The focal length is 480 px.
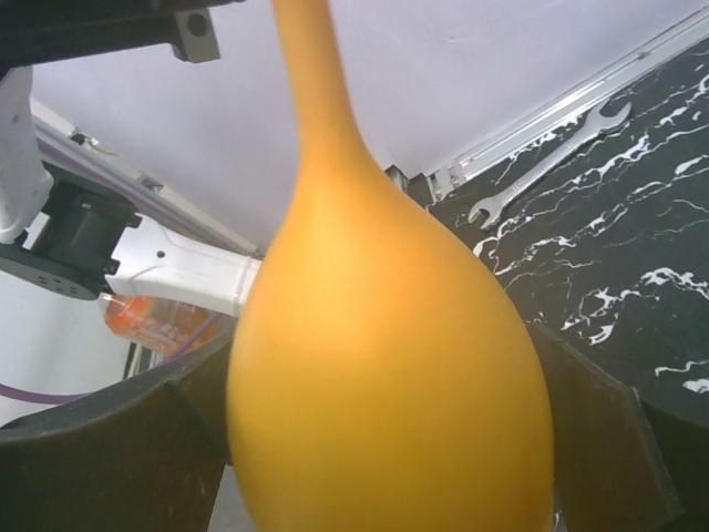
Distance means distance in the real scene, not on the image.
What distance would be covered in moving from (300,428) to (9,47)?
12.8cm

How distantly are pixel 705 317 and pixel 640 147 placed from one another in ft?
0.682

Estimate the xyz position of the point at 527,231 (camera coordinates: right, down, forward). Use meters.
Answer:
(0.200, -0.040, 0.538)

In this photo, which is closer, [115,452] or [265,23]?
[115,452]

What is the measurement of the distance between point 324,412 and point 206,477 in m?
0.039

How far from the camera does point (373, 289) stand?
0.262 feet

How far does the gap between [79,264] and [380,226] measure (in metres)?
0.398

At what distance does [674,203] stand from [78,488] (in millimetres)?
522

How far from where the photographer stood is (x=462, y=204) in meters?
0.627

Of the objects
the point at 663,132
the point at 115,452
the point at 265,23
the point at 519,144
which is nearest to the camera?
the point at 115,452

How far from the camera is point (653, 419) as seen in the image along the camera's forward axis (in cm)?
6.6

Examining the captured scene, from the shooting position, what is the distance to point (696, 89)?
1.591ft

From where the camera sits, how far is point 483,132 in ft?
2.326

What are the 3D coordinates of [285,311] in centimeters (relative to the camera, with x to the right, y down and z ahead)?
(-1.2, 0.8, 8.5)

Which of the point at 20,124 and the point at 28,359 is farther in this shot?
the point at 28,359

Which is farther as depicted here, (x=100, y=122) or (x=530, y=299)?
(x=100, y=122)

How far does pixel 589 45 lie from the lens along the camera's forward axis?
0.616 metres

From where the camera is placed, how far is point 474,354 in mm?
83

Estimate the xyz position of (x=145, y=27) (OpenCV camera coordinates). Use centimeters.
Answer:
(-6.0, -7.0, 14.6)

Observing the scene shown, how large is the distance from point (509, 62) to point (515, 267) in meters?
0.292

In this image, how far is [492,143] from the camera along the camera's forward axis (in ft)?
2.201

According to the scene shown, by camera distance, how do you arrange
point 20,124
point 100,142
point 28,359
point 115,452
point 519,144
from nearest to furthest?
point 115,452, point 20,124, point 519,144, point 100,142, point 28,359

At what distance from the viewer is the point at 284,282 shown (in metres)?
0.086
